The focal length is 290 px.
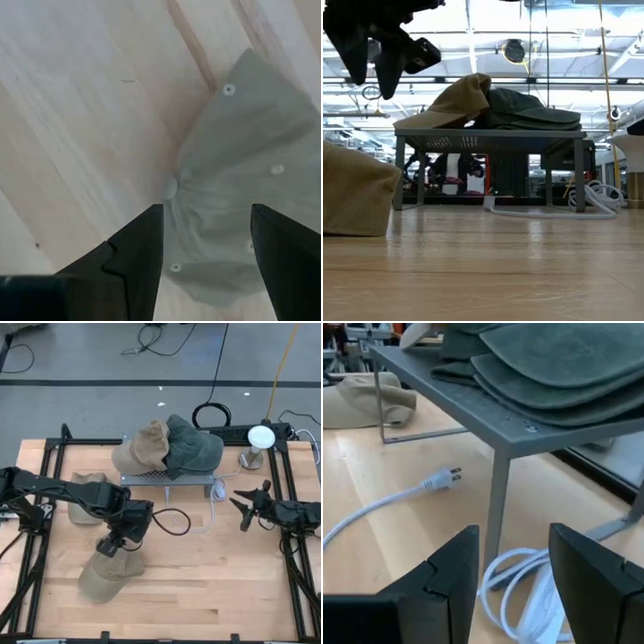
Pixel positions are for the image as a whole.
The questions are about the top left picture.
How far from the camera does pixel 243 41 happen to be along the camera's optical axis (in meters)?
0.237

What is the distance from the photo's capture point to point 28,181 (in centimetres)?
24.6

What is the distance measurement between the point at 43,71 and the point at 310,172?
0.699 ft

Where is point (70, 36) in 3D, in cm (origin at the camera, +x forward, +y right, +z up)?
(23.2, -7.0, 9.7)

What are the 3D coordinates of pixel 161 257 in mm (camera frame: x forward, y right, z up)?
(96, 0, -32)

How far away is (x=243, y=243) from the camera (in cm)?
19.5

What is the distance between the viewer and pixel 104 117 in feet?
0.791

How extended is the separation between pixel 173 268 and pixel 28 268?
5.21 inches

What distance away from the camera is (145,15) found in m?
0.231

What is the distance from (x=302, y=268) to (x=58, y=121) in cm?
21.6

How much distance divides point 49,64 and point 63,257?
0.530 feet

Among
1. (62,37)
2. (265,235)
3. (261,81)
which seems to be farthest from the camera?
(62,37)

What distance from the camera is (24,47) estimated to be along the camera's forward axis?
231 millimetres

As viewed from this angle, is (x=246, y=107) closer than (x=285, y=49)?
Yes

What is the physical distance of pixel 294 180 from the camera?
0.612ft

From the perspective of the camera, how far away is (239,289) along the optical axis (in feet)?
0.719

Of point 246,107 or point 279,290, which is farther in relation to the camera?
point 246,107
